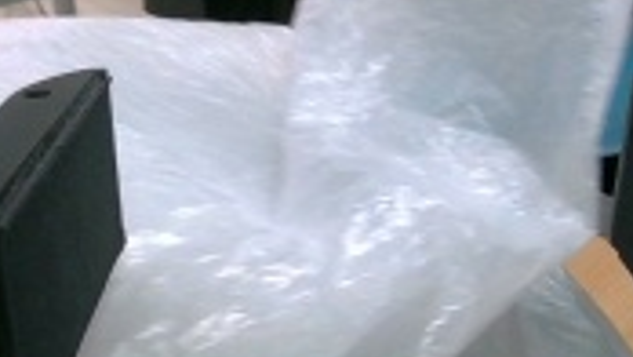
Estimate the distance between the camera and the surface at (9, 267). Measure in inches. roughly 2.9 inches
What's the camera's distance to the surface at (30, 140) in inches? roughly 3.3 inches
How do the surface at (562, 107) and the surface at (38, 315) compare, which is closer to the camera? the surface at (38, 315)
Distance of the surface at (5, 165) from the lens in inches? roughly 3.1 inches
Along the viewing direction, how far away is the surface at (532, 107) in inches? roughly 5.9 inches
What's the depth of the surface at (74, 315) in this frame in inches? roughly 3.6 inches
